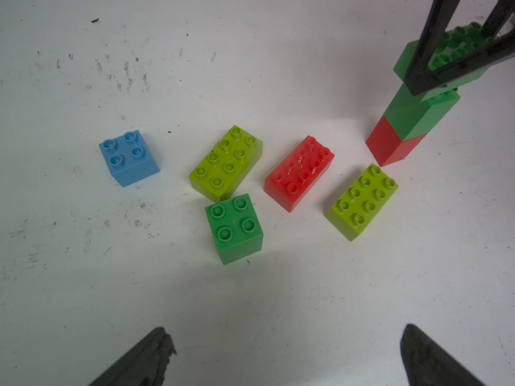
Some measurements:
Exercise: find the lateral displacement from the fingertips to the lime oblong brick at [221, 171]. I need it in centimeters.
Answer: Just about 5.4 centimeters to the left.
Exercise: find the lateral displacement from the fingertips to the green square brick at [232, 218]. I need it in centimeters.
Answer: Just about 3.6 centimeters to the left.
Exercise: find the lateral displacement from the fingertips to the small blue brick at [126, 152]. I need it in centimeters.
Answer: Just about 12.9 centimeters to the left.
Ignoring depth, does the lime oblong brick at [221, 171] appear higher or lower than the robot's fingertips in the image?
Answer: In the image, the lime oblong brick at [221, 171] appears higher than the robot's fingertips.
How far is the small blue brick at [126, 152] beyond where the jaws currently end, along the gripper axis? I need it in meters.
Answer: I'd say 0.124 meters.
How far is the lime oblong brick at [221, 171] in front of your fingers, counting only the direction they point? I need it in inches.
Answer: Close to 4.9 inches.
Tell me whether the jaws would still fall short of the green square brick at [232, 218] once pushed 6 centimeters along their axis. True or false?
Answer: true
